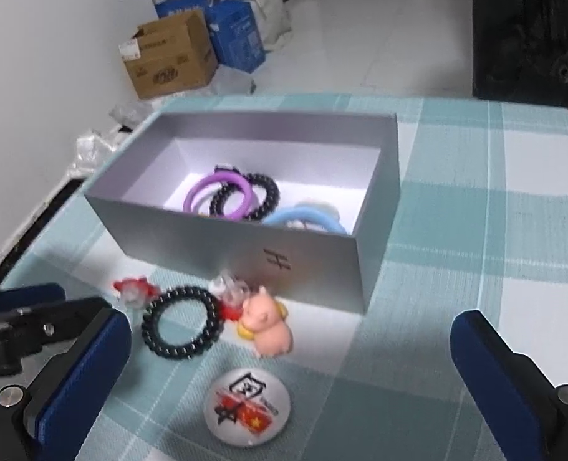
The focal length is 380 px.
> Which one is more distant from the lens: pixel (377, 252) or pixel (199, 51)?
pixel (199, 51)
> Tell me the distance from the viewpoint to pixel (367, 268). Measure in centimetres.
18.2
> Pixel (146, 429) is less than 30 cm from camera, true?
Yes.
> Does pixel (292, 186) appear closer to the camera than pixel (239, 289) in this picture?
No.
